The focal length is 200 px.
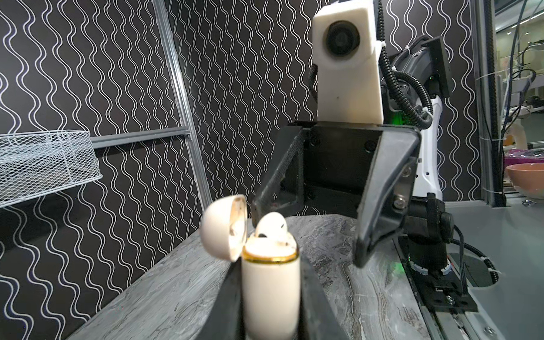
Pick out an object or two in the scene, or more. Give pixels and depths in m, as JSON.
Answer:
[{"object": "cream charging case", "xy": [272, 286], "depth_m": 0.067}]

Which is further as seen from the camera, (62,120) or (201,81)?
(201,81)

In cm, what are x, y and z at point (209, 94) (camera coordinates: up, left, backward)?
(30.7, 26.6, -85.5)

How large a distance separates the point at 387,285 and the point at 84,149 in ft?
2.280

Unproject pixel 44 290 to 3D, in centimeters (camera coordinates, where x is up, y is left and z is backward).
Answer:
(-25.3, 51.2, -48.6)

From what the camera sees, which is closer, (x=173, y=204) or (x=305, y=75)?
(x=305, y=75)

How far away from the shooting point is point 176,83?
0.873m

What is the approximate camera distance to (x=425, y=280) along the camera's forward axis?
39.4 cm

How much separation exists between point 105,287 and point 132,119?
485 millimetres

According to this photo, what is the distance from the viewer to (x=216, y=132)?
0.892 m

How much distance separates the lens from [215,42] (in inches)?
30.66

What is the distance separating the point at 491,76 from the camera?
0.510m

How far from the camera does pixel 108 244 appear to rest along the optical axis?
1.998 feet

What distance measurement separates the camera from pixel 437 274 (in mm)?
395

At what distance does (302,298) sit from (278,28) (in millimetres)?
785

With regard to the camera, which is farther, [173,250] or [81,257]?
[173,250]

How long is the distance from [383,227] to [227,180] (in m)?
0.846

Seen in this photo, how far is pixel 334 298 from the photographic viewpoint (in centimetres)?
42.2
